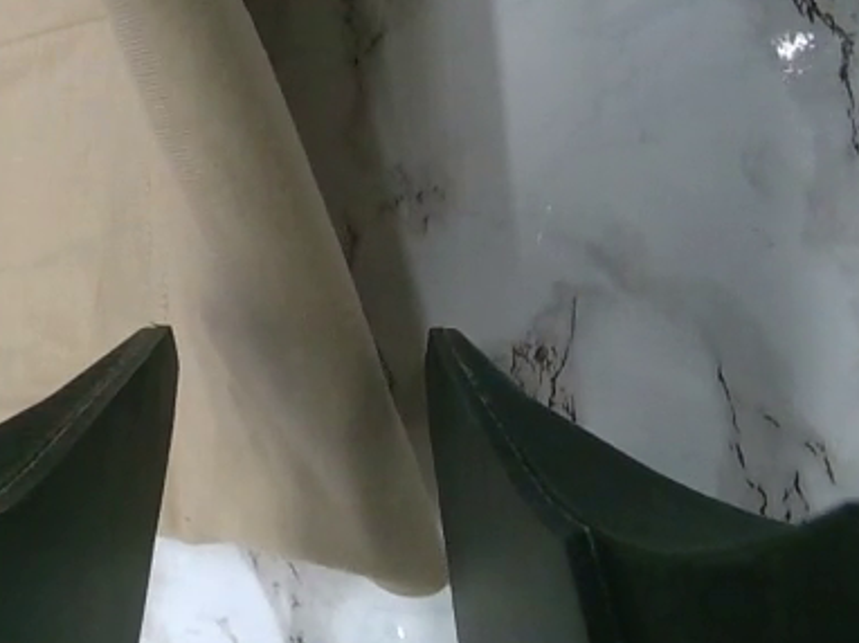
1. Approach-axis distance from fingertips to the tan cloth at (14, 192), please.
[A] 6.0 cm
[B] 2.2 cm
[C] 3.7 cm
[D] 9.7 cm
D
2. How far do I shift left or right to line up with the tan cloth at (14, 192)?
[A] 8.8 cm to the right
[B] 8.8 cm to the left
B
